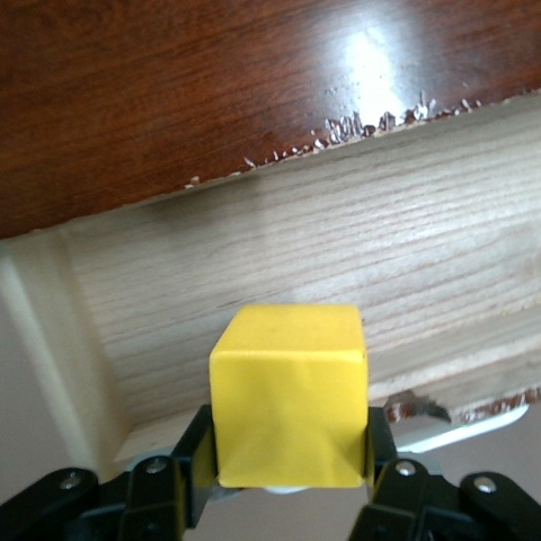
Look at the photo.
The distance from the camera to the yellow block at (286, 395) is 139 millimetres.
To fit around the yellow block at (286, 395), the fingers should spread 50 millimetres.
